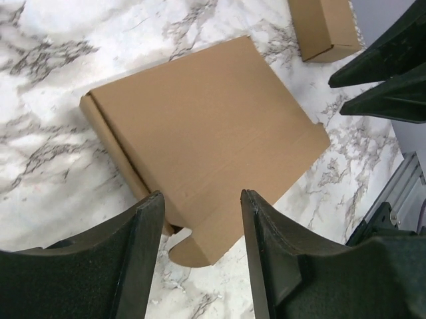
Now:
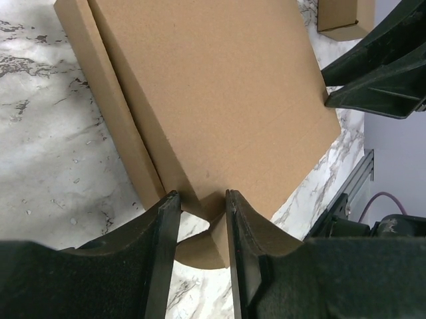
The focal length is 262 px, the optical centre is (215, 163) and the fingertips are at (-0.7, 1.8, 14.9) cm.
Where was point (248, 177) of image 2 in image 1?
[224, 193]
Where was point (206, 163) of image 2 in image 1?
[184, 187]
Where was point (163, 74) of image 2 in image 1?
[145, 133]
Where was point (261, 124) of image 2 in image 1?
[234, 151]
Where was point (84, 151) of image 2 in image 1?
[107, 196]
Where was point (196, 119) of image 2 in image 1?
[173, 157]
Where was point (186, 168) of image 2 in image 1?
[168, 192]
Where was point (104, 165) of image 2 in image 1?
[122, 203]
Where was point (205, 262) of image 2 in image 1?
[193, 262]
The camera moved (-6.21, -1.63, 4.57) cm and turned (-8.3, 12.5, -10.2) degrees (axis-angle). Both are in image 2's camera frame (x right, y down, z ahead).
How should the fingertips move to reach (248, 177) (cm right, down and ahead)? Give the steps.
In image 1: (224, 193)
Lens distortion: small
Without the rotation = (224, 193) rotated by (8.3, -12.5, 10.2) degrees = (164, 151)
Disparity in x = 164 - 248 = -84 px
Pixels from centre = 164 - 215 = -51 px
Depth = (focal length · move right - pixels from centre · move ahead) / disparity = (262 · (-6.21) - (-51) · 4.57) / (-84) = (-1627.02 - (-233.07)) / (-84) = -1393.95 / (-84) = 16.6 cm
Right of the camera = (x - centre x) · depth / focal length = (248 - 215) · 16.6 / 262 = 2.1 cm
Down from the camera = (y - centre y) · depth / focal length = (177 - 163) · 16.6 / 262 = 0.9 cm
Offset = (right, down, depth) - fingertips = (2.1, 0.9, 16.6) - (-0.7, 1.8, 14.9) = (2.8, -0.9, 1.7) cm
Would the fingertips close on that exact spot? no
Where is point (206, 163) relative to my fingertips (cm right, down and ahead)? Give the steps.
In image 1: (184, 187)
Lens distortion: small
Without the rotation = (184, 187) rotated by (8.3, -12.5, 10.2) degrees = (123, 138)
Disparity in x = 123 - 206 = -83 px
Pixels from centre = 123 - 215 = -92 px
Depth = (focal length · move right - pixels from centre · move ahead) / disparity = (262 · (-6.21) - (-92) · 4.57) / (-83) = (-1627.02 - (-420.44)) / (-83) = -1206.58 / (-83) = 14.5 cm
Right of the camera = (x - centre x) · depth / focal length = (206 - 215) · 14.5 / 262 = -0.5 cm
Down from the camera = (y - centre y) · depth / focal length = (163 - 163) · 14.5 / 262 = 0.0 cm
Offset = (right, down, depth) - fingertips = (-0.5, 0.0, 14.5) - (-0.7, 1.8, 14.9) = (0.2, -1.8, -0.4) cm
Would the fingertips close on that exact spot? maybe
